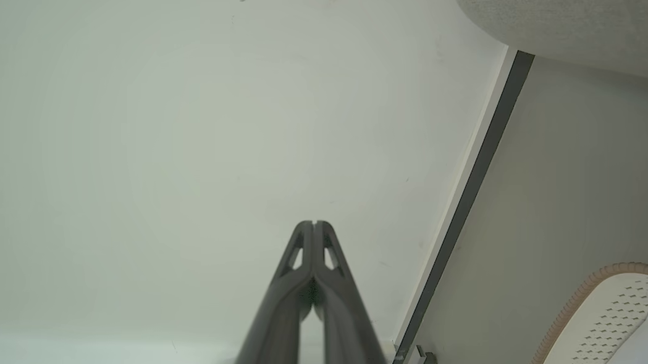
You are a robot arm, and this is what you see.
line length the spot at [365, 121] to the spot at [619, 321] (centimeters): 53
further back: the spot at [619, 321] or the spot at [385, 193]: spot at [385, 193]
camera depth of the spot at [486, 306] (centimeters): 71
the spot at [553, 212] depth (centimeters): 56
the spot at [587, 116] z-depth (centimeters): 52
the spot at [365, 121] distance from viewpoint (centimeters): 68
